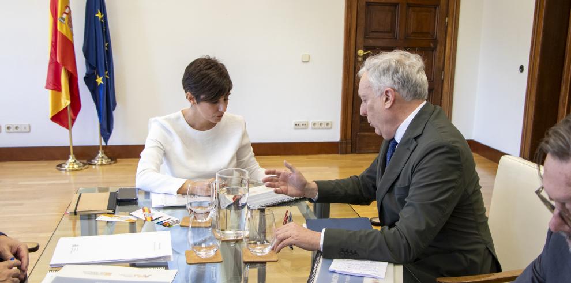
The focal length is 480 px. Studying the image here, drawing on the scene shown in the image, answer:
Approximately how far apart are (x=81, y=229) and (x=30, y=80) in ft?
12.5

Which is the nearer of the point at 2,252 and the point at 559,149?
the point at 559,149

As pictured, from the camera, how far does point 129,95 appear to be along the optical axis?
16.3 feet

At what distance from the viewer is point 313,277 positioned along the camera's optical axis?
1232 millimetres

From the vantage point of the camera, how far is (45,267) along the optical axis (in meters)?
1.28

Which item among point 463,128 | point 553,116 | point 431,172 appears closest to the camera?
point 431,172

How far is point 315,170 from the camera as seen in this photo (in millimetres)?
4727

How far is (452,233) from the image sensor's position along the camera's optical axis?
153 cm

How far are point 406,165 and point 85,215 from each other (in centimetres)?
110

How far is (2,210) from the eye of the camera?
3498 mm

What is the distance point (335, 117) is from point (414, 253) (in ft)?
13.4

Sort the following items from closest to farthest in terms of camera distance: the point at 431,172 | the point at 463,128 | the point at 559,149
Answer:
the point at 559,149 → the point at 431,172 → the point at 463,128

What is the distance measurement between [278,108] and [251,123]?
339mm

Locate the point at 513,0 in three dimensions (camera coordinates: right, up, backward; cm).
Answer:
(226, 140, -481)

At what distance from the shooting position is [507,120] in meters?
4.92

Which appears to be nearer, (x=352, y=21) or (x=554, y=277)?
(x=554, y=277)

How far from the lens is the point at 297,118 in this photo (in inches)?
210

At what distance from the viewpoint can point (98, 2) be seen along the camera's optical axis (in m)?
4.55

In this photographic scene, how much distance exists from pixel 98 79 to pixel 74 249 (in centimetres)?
362

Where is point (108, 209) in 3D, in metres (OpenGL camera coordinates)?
(-0.63, -0.24, -1.71)

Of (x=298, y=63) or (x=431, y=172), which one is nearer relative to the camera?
(x=431, y=172)

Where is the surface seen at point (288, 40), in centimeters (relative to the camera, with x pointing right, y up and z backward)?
(3, 107, -513)

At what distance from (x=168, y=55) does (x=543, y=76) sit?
3589mm
